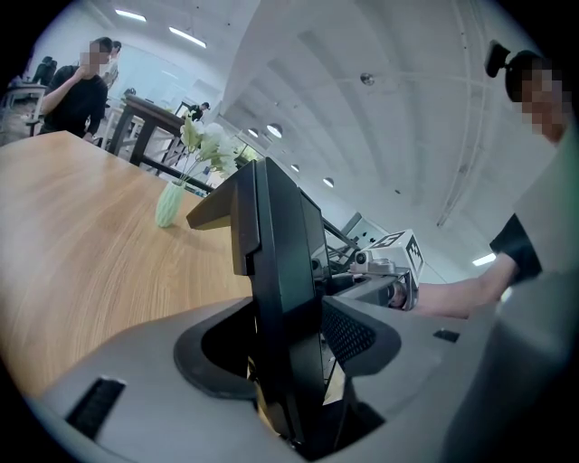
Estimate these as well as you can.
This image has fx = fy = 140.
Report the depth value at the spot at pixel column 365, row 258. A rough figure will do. 20 cm or so.
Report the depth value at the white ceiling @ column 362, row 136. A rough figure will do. 303 cm or so.
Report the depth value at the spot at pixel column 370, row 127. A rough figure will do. 259 cm or so.
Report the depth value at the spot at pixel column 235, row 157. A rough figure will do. 33 cm or so.
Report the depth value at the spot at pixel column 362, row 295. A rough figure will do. 11 cm or so.
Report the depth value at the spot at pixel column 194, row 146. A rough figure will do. 25 cm or so.
